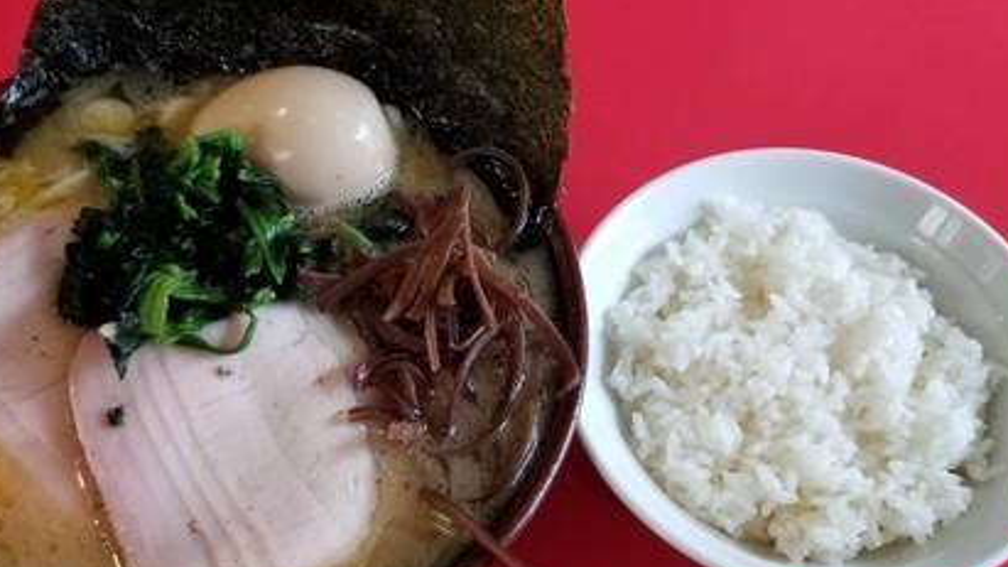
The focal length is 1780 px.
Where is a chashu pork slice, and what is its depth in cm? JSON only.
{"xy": [229, 460], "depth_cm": 40.8}
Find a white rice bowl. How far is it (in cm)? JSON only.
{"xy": [957, 290], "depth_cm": 47.1}
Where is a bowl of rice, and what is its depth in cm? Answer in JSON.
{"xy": [825, 376], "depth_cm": 45.2}
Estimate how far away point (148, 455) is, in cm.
40.6
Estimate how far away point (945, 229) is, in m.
0.471
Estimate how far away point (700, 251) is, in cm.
47.2
